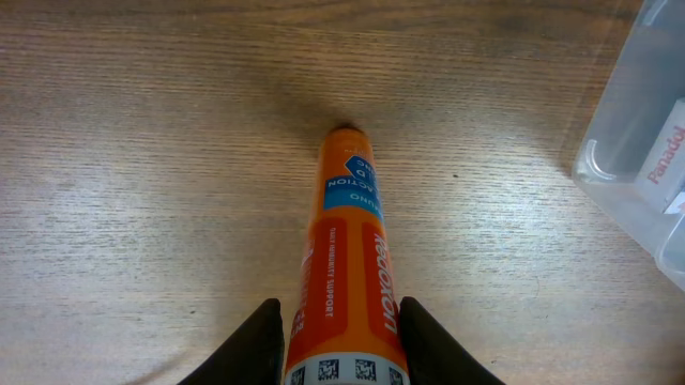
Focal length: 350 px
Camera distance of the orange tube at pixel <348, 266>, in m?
0.088m

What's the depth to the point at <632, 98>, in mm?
175mm

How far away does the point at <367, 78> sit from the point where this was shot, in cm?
16.5cm

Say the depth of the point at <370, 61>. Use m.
0.161m

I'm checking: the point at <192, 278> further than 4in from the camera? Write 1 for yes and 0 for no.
1

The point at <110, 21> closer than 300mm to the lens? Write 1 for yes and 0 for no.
1

